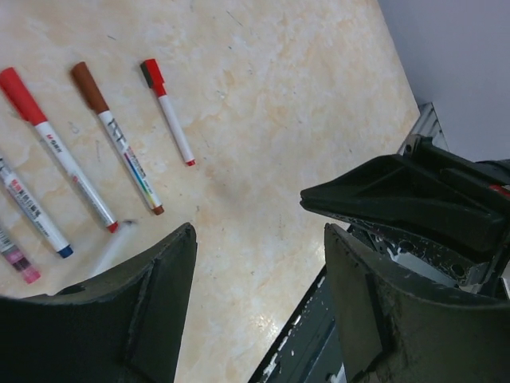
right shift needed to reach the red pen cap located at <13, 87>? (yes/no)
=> No.
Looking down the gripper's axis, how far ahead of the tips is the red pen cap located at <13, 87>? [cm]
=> 11.6cm.
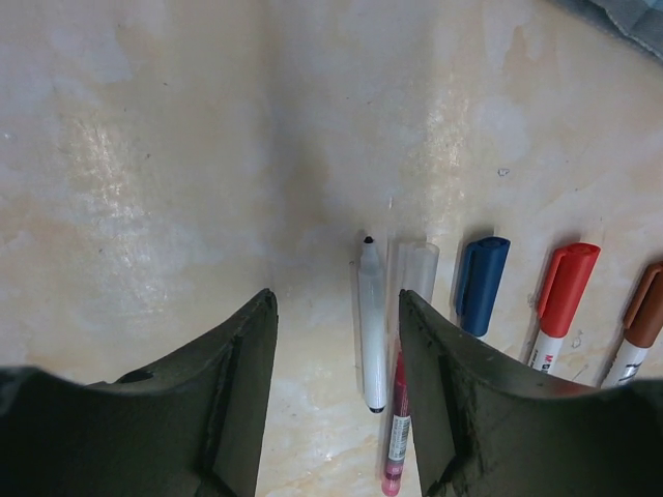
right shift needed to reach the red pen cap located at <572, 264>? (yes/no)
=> Yes.
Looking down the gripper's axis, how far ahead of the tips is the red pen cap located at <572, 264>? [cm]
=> 1.5cm.
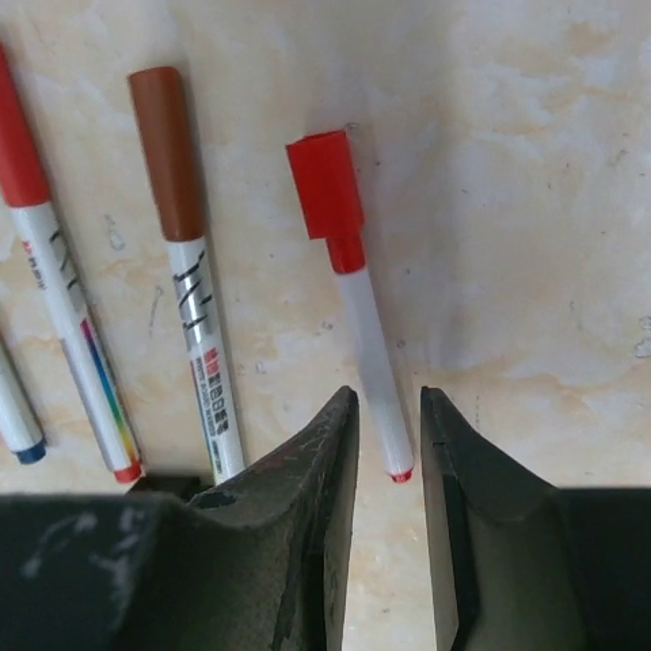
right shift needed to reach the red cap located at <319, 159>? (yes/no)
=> No.
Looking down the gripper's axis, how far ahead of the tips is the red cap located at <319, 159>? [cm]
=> 2.9cm.
